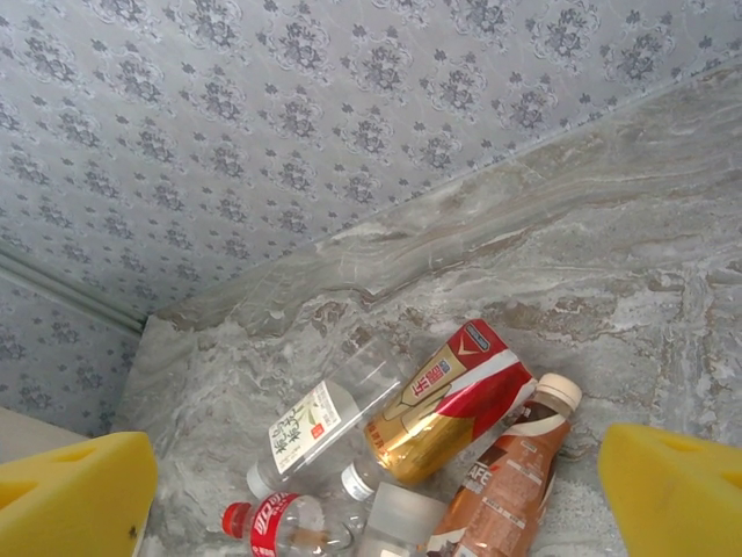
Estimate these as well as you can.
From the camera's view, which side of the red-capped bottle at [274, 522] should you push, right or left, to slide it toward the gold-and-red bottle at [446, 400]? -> left
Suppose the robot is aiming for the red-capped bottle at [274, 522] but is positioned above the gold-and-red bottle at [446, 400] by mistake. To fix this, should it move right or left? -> left
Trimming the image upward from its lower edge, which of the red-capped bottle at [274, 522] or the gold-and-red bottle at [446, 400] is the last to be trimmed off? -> the gold-and-red bottle
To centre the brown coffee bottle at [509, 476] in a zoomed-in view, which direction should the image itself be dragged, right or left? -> left
